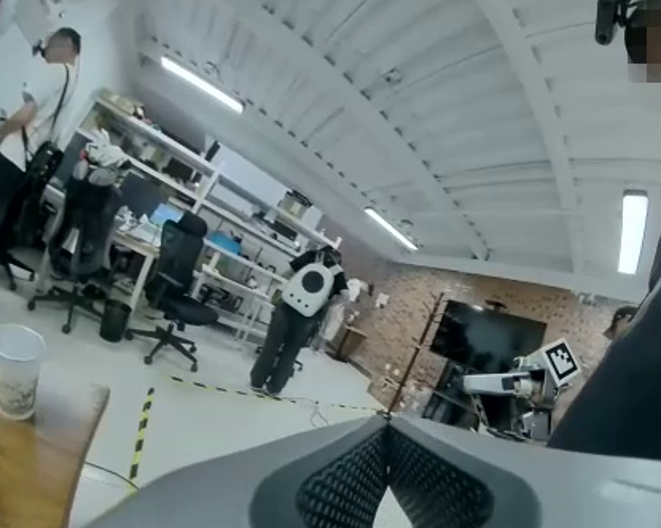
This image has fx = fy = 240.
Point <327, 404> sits 2.3 m from the camera.
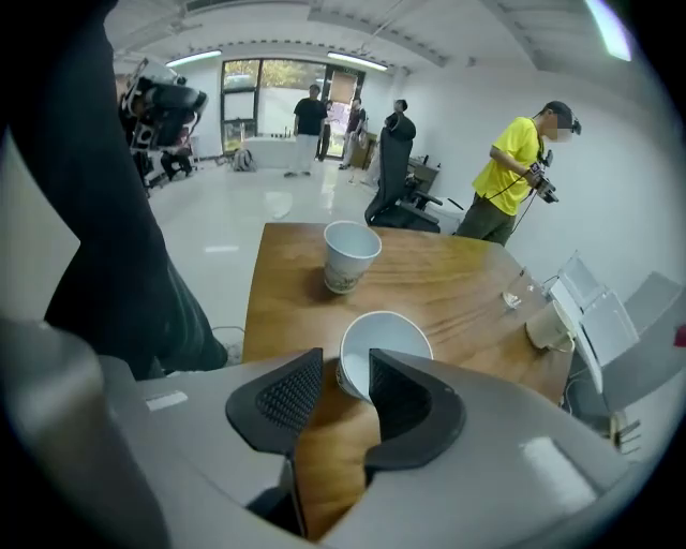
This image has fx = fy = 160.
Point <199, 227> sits 1.3 m from the camera.
